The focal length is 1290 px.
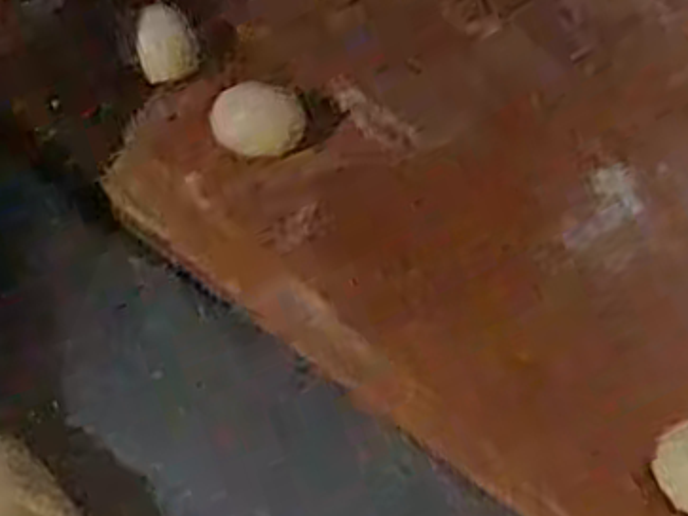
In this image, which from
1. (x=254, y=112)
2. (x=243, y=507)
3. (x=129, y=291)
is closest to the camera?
(x=243, y=507)

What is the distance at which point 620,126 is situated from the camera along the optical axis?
28.36 inches

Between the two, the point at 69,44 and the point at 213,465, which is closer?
the point at 213,465

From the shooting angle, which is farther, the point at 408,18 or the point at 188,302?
the point at 408,18

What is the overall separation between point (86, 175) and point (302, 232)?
0.371 feet

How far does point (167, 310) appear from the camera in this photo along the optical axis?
617 mm

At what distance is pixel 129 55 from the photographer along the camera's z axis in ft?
2.208

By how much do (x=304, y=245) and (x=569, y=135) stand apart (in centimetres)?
16.8

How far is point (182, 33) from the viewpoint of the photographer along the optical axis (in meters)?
0.690

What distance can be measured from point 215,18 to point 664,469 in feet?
1.065

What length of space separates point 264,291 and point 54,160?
0.406 ft

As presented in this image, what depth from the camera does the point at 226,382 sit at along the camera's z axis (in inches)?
23.34

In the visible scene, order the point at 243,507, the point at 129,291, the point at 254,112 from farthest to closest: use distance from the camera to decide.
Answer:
the point at 254,112
the point at 129,291
the point at 243,507

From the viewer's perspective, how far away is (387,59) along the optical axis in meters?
0.724

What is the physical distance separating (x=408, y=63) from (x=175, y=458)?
0.274m

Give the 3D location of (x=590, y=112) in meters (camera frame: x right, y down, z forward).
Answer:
(0.130, -0.077, 0.724)

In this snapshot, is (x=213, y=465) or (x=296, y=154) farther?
(x=296, y=154)

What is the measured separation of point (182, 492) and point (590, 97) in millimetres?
321

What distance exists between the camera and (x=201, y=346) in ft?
1.982

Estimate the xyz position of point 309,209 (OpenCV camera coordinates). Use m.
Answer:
(-0.018, -0.025, 0.669)

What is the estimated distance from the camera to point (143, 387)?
1.916ft

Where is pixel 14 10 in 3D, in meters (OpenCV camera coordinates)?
(-0.164, -0.124, 0.638)

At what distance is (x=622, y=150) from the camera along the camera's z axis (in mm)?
722
